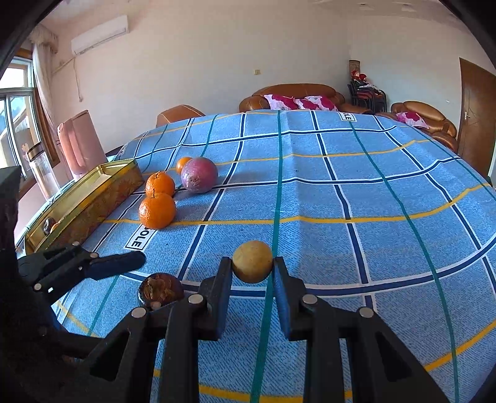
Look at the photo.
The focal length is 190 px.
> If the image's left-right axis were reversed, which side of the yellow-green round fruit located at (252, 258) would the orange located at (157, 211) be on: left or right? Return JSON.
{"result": "right"}
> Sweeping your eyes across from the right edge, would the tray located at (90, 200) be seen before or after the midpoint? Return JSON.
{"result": "after"}
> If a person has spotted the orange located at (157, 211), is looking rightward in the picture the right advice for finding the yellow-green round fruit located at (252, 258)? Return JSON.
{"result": "yes"}
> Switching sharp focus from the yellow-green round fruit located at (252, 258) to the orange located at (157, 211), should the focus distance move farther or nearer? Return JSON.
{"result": "farther"}
